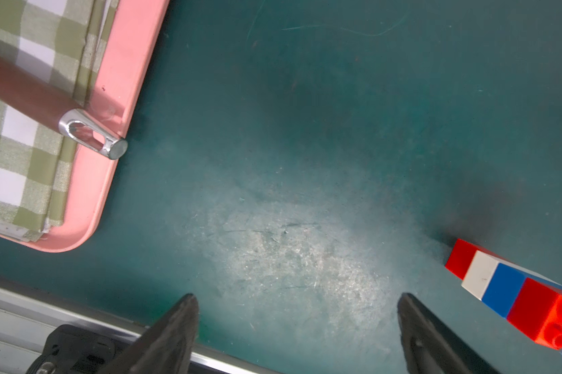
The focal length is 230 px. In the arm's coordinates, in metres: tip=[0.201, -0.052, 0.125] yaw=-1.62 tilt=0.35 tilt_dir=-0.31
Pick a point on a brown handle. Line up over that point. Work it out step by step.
Brown handle: pixel (29, 91)
Where the gripper would land: (286, 225)
Offset right in the image ≈ -0.173 m
Offset up in the image ≈ 0.103 m
Image right, in the arm's axes = (cos(yaw), sin(yaw)) = (cos(-1.62), sin(-1.62)) = (-0.049, -0.999)
Image up, in the arm's axes = (-sin(yaw), cos(yaw)) = (0.999, -0.049)
Move = offset right × image right + offset up × image up = -0.173 × (-0.049, -0.999) + 0.103 × (0.999, -0.049) = (0.111, 0.168) m
Goal = tip + move = (0.201, -0.052) + (0.111, 0.168) = (0.312, 0.116) m
Distance to move = √(0.111² + 0.168²) = 0.201 m
Lined up already (within 0.02 m)? 0.201 ≥ 0.02, so no
